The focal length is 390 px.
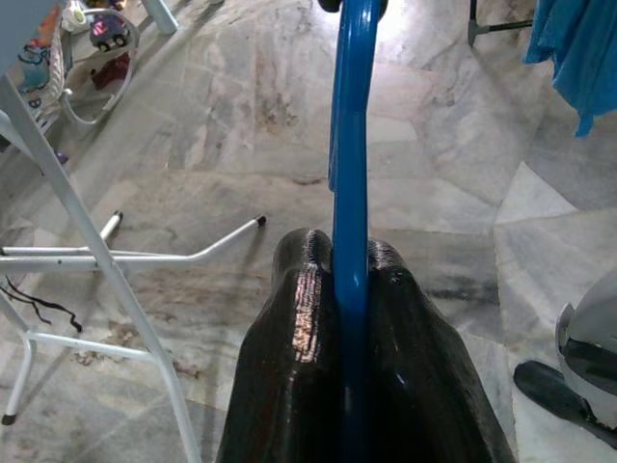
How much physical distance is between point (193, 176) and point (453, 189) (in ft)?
2.47

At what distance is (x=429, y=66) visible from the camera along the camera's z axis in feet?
3.88

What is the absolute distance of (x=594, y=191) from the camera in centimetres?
86.4

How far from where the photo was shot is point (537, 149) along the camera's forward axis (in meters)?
0.95

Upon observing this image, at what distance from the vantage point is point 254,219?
3.307 ft

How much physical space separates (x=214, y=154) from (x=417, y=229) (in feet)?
2.20

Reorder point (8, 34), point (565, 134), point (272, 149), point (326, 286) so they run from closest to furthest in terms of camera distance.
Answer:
point (326, 286) < point (8, 34) < point (565, 134) < point (272, 149)

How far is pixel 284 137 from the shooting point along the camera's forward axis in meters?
1.17

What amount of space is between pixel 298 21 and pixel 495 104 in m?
0.82

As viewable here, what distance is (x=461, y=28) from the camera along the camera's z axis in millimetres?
1232

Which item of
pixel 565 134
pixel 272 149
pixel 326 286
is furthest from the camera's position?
pixel 272 149

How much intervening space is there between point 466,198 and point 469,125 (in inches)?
9.03

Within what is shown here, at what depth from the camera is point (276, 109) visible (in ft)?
4.09

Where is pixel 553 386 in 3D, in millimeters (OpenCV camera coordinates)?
(411, 266, 670)

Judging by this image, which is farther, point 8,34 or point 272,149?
point 272,149

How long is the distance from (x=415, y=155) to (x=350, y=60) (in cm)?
99.9

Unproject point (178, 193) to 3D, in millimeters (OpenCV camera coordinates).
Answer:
(-407, -113, 1180)

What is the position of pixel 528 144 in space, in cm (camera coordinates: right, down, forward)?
(52.8, -21.4, 96.2)

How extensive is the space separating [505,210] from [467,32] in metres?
0.66

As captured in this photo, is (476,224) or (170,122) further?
(170,122)

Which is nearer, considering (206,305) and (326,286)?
(326,286)

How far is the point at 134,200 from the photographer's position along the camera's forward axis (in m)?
1.22

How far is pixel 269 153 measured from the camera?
1.16 metres
